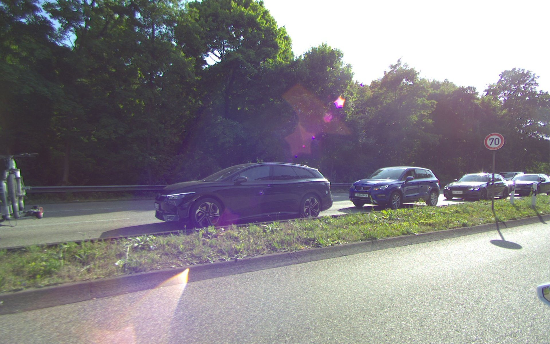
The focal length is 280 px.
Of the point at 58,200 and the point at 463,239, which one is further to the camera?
the point at 58,200

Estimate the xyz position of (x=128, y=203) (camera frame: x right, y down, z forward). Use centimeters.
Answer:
(-629, 122, 1196)

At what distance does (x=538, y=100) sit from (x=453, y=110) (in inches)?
871

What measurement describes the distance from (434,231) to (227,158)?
19614 millimetres

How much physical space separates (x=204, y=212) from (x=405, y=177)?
25.4ft

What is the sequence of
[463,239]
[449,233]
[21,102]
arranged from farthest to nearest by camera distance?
1. [21,102]
2. [449,233]
3. [463,239]

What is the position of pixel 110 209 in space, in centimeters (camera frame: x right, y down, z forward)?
(-589, 121, 995)

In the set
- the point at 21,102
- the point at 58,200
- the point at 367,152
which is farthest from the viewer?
the point at 367,152

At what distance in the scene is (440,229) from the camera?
7.27 metres

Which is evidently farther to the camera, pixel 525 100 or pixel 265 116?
pixel 525 100

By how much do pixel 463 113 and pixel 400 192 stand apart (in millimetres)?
34934

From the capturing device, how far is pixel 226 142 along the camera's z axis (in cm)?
2106

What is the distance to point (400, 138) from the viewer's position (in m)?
30.3

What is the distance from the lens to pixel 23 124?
626 inches

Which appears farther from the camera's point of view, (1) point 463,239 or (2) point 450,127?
(2) point 450,127

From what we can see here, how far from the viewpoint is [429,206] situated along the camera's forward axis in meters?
9.63

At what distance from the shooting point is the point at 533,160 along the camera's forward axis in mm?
57665

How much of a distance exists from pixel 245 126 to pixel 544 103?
5796 centimetres

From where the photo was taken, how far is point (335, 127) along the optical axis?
2484 centimetres

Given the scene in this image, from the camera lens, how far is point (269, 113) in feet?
75.4

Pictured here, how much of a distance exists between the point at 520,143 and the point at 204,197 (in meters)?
62.9

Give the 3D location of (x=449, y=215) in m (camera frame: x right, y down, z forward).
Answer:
(5.29, 1.23, 8.66)

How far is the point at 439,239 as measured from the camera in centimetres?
663
